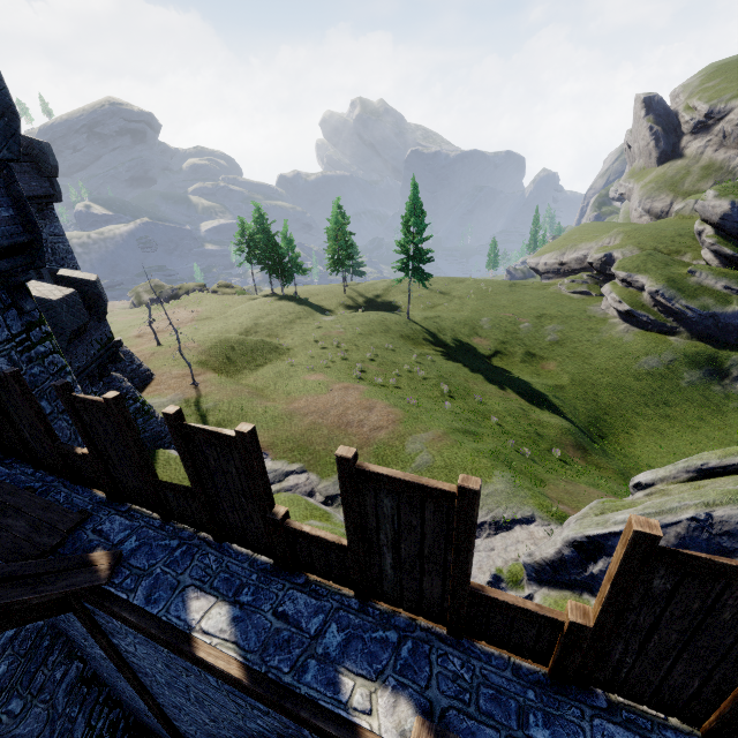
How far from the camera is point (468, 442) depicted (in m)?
21.2

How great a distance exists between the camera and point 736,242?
37250 mm

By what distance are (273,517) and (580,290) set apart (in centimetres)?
5673

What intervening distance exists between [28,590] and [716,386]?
150 feet

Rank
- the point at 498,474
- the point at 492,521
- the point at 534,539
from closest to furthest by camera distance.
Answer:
the point at 534,539 → the point at 492,521 → the point at 498,474

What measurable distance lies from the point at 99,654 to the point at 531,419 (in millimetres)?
28152

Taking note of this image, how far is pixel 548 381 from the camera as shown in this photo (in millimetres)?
35625

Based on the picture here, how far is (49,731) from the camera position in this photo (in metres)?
6.77

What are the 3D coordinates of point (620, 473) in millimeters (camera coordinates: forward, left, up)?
(25672, -17529, -7260)

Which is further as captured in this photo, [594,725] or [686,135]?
[686,135]

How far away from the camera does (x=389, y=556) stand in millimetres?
3531

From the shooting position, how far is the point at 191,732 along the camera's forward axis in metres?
6.82

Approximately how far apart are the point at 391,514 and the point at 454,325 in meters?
42.7

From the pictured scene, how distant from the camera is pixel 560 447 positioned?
85.5ft

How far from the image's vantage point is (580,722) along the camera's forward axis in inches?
120

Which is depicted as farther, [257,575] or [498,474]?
[498,474]

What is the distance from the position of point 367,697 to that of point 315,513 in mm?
13728

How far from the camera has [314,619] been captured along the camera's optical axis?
12.7 feet

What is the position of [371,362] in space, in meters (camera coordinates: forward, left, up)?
(33.53, -0.26, 0.58)

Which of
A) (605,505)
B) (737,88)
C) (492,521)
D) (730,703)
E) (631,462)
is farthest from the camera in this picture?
(737,88)

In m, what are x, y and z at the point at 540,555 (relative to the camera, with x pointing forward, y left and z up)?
(11.49, -5.33, -5.80)

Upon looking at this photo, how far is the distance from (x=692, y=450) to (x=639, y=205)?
4956 centimetres

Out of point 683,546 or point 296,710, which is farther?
point 683,546
